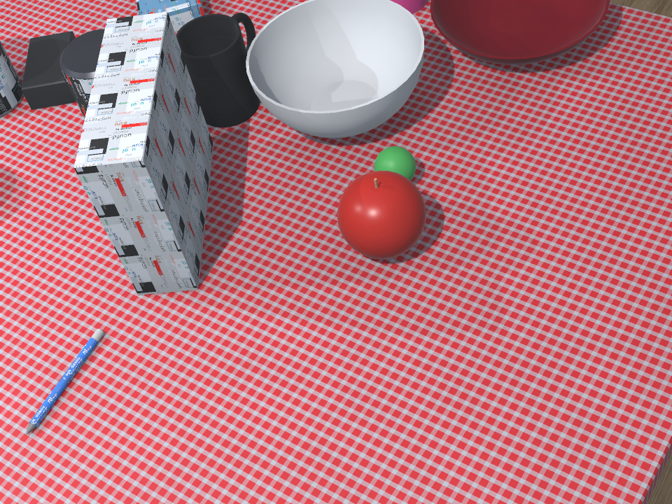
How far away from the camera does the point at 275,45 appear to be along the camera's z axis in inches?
42.38

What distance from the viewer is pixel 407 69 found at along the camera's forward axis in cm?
105.6

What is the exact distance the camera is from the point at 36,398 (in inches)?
35.55

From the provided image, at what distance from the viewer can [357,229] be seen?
0.897 meters

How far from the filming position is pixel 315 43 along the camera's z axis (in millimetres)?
1099

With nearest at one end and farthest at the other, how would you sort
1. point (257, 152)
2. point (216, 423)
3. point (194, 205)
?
point (216, 423)
point (194, 205)
point (257, 152)

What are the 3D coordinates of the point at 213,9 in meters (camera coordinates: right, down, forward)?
(-0.144, -0.287, 1.218)

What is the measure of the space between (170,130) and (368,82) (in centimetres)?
26.5

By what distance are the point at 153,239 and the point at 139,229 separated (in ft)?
0.055

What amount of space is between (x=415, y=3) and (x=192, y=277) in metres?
0.426

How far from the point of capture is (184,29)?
1049mm

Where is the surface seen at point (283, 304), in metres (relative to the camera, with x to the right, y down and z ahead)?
(-0.048, 0.048, 0.926)

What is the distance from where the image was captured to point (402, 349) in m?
0.877

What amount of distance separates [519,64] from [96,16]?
0.526 metres

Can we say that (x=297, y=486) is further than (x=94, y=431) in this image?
No

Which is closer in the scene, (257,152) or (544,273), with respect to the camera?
(544,273)

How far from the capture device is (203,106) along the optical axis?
1.070 m
